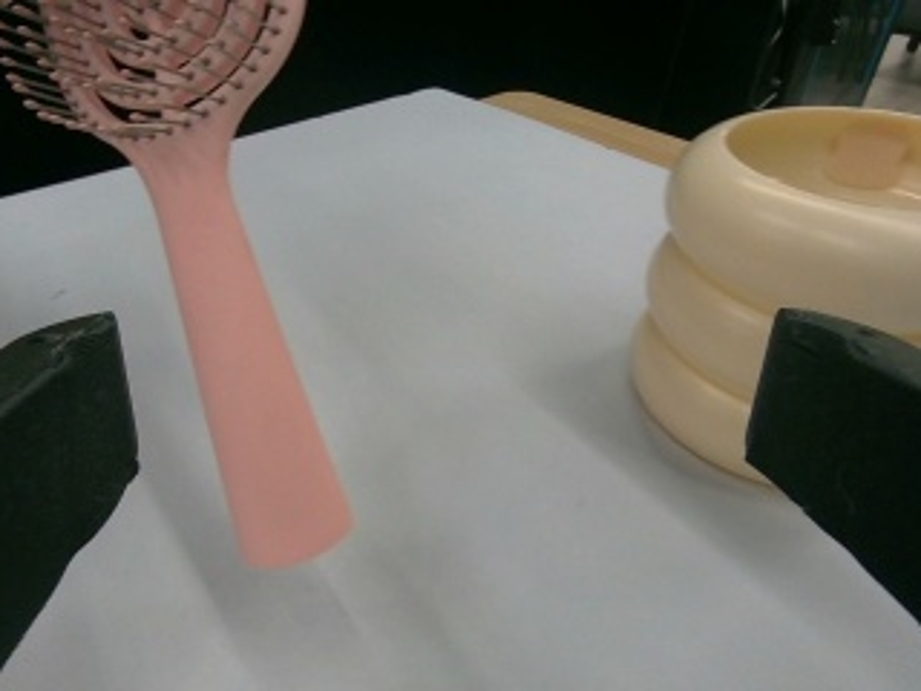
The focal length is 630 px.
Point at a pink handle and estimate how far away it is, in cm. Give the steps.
Pixel: (289, 505)
Edges: (196, 166), (304, 560)
Apparent span = √((304 - 196)² + (560 - 166)²) = 409 px
Real span ≈ 9.9 cm
Depth = focal length · real span / apparent span = 630 · 9.9 / 409 = 15.2 cm
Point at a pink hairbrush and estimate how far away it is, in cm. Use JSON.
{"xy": [145, 73], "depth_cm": 14.3}
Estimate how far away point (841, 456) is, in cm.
7.6
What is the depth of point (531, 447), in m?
0.230
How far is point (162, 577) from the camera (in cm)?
19.5
